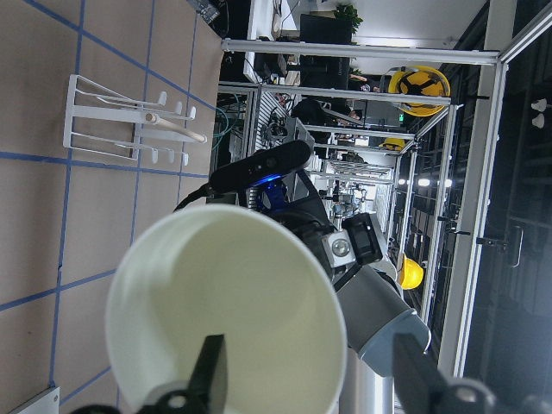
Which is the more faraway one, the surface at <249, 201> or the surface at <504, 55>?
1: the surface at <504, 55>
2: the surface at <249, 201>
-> 1
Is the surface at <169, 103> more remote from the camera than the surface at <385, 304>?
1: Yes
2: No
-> 1
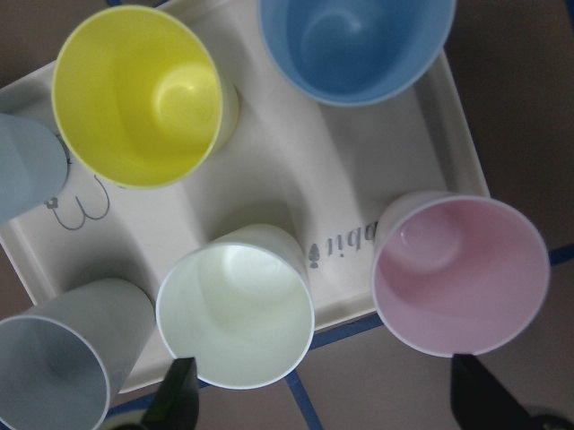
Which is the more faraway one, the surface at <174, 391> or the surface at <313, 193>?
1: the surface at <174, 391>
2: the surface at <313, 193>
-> 2
